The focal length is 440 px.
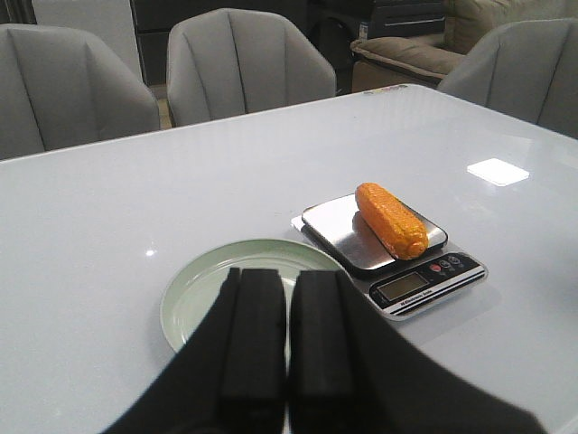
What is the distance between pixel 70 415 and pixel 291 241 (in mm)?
271

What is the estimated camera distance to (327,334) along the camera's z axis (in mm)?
91

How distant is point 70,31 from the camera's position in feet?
3.462

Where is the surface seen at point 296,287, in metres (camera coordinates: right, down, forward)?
(0.002, 0.022, 0.110)

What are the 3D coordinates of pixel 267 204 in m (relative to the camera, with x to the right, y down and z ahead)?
(-0.033, 0.012, 0.656)

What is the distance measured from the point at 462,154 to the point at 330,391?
2.612 feet

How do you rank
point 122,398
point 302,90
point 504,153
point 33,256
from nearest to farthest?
point 122,398, point 33,256, point 504,153, point 302,90

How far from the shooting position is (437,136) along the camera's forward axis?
87.2 centimetres

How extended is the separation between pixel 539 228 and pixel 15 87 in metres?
1.072

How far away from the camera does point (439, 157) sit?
0.793m

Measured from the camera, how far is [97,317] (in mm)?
464

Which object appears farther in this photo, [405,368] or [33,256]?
[33,256]

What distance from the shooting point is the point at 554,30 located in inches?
43.78

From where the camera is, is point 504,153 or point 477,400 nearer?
point 477,400

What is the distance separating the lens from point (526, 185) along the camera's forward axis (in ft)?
2.308

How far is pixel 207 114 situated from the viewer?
1.202 meters

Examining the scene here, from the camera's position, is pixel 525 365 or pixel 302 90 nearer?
pixel 525 365

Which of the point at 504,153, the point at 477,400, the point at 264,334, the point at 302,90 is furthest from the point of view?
the point at 302,90

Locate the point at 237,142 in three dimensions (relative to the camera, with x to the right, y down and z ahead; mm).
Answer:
(-102, -105, 853)

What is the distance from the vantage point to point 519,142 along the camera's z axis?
84.7 centimetres

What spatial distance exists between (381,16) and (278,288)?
2.131 metres

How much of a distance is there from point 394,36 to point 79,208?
5.973ft

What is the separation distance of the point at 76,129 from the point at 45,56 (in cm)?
17.2
